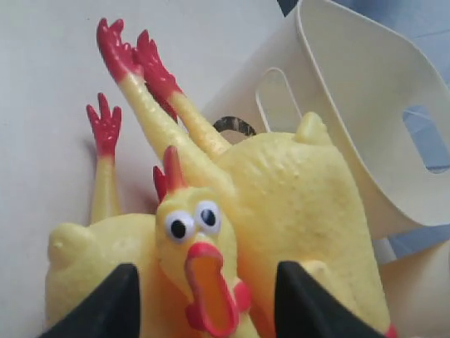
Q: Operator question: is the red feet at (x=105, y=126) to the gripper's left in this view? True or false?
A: True.
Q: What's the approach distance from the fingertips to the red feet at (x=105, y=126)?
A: Around 17.7 cm.
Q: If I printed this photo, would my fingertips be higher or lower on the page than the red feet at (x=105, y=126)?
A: Lower.
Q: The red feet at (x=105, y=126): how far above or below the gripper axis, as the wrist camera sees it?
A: 0.9 cm up.
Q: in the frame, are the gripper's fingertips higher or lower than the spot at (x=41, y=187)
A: Lower.
